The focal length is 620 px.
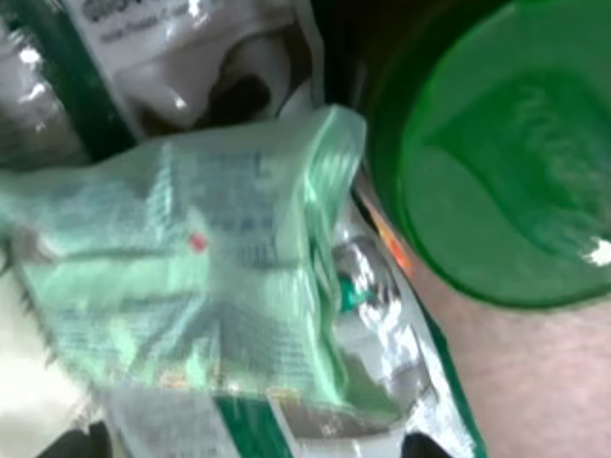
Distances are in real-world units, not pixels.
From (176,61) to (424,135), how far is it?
0.066 m

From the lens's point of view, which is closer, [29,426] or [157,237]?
[157,237]

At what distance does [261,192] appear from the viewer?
130 millimetres

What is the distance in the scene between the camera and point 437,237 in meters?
0.125

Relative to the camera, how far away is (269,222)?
12.9 cm

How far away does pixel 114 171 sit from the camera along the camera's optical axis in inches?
5.81

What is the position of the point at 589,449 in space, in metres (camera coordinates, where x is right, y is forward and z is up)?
(0.113, 0.257, -0.089)

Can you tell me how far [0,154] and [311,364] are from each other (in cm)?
10.9

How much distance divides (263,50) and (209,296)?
62mm

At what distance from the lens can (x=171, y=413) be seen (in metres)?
0.216

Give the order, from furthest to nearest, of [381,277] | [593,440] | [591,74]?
[593,440]
[381,277]
[591,74]

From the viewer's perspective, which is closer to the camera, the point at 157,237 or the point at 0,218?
the point at 157,237

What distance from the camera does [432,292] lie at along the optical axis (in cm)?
22.5

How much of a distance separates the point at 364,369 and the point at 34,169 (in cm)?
11.0

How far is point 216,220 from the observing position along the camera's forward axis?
0.140 meters

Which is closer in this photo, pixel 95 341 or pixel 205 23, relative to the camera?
pixel 205 23

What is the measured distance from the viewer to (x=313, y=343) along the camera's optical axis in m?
0.136

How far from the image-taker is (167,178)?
0.467ft

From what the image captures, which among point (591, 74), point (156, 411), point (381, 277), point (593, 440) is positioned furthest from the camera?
point (593, 440)

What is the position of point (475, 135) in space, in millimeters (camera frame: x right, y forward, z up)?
(31, 117, 17)

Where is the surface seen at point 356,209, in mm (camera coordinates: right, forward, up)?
(12, 158, 5)

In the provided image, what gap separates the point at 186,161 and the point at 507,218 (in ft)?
0.229

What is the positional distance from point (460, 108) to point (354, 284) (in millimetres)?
64
